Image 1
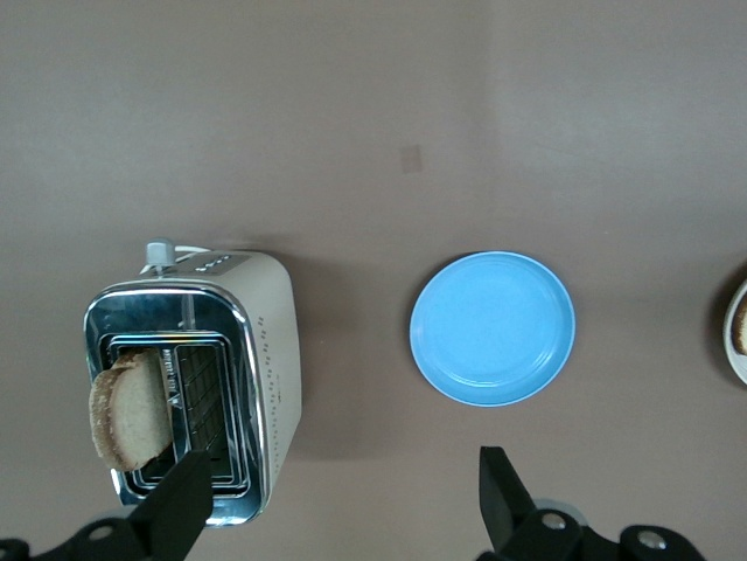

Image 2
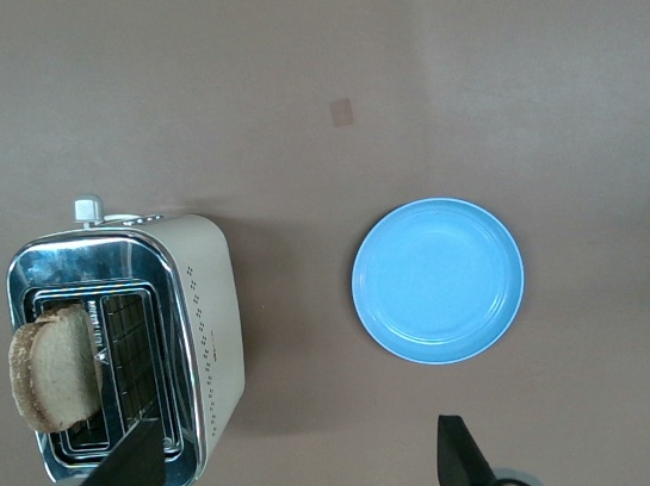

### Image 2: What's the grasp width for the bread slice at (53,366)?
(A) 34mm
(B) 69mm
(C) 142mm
(B) 69mm

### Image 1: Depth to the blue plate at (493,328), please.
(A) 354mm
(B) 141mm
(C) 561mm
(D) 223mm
(C) 561mm

